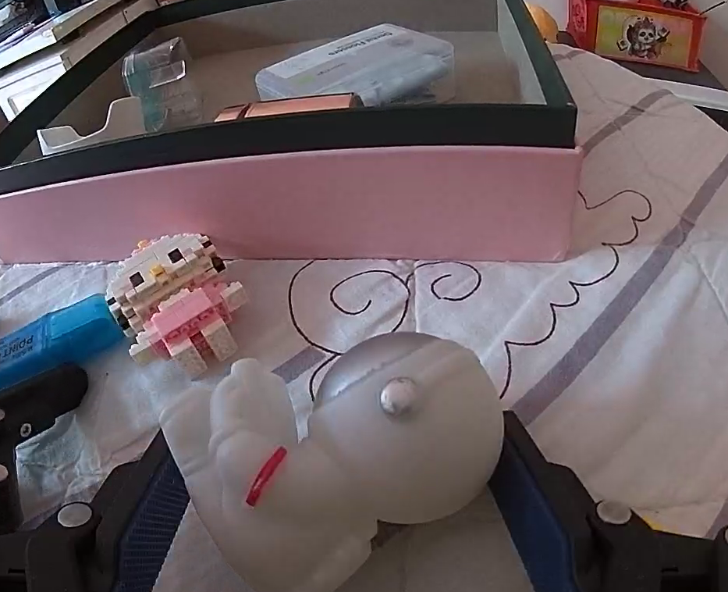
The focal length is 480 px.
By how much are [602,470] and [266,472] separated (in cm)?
8.6

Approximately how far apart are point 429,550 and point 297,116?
125mm

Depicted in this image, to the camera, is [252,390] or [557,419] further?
[557,419]

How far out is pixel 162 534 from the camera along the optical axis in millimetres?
82

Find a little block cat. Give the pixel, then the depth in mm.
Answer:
(178, 301), 147 mm

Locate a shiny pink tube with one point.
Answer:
[303, 106]

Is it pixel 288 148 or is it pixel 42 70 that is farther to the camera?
pixel 42 70

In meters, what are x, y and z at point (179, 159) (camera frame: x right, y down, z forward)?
(-0.063, -0.047, 0.152)

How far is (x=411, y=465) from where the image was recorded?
8.5cm

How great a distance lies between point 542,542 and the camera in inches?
2.89

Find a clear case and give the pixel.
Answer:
[357, 67]

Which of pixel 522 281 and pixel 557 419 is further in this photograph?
pixel 522 281

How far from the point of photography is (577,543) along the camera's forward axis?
2.56 inches

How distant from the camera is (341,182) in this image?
0.150 metres

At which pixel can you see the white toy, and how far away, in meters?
(342, 465), 0.086 meters

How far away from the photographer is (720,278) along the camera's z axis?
0.140m

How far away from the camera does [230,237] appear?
17.6 centimetres

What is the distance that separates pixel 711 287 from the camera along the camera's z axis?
0.139m

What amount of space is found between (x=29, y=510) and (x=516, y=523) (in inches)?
5.84

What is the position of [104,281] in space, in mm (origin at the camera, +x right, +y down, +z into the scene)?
(-113, -6, 189)

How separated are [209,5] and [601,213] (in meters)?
0.322
